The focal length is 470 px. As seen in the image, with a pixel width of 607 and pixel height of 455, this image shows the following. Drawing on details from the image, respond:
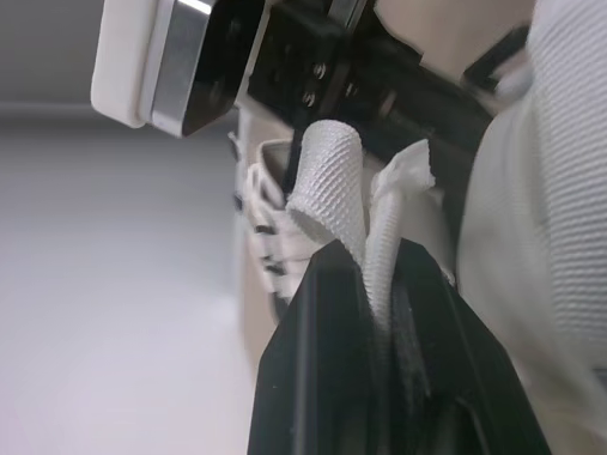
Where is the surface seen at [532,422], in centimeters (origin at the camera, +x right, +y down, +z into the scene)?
(2.8, 2.4, 5.6)

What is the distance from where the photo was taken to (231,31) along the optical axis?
0.130 meters

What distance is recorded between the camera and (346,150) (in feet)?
0.317

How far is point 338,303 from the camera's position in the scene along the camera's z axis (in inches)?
2.62

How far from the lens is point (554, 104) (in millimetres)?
69

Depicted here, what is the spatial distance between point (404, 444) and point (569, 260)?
36mm

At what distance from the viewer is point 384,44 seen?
0.165m

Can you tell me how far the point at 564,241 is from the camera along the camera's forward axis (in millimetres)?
70

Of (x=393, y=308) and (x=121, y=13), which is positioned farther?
(x=121, y=13)

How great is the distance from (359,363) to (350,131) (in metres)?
0.058

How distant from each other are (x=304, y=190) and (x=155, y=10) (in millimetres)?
64

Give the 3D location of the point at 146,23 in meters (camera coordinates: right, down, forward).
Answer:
(-0.038, -0.049, 0.116)

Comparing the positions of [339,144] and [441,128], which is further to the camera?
[441,128]

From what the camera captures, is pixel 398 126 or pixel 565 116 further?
pixel 398 126

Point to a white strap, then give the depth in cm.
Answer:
(333, 176), 8.9 cm

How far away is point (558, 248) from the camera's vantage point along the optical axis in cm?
7.1

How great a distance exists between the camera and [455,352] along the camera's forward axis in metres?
0.061

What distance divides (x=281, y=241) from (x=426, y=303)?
11.23 inches
